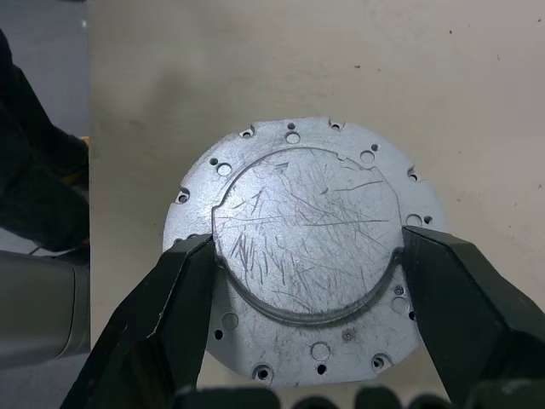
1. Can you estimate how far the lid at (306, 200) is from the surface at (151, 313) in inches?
2.2 in.
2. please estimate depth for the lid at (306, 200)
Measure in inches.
3.9 in.
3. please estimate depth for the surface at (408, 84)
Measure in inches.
6.7 in.
